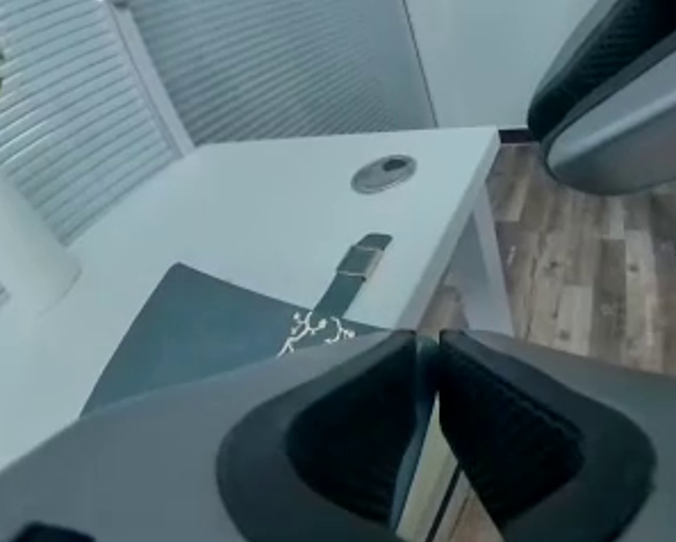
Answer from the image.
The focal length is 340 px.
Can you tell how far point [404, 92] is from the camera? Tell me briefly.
Looking through the camera, point [404, 92] is about 1.20 m away.
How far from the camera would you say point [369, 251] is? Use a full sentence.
Relative to the camera, point [369, 251] sits at a depth of 0.24 m.
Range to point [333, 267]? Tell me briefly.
In camera coordinates, point [333, 267] has a depth of 0.25 m.
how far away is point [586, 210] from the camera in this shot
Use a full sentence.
The distance between the camera and point [586, 210] comes out to 1.06 m.
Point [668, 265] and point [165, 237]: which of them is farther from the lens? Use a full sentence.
Of point [668, 265] and point [165, 237], the one with the larger depth is point [668, 265].
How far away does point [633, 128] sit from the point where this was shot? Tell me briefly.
By my estimate, point [633, 128] is 0.05 m from the camera.
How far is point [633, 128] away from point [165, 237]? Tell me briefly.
The estimated distance from point [165, 237] to point [633, 128] is 0.43 m.
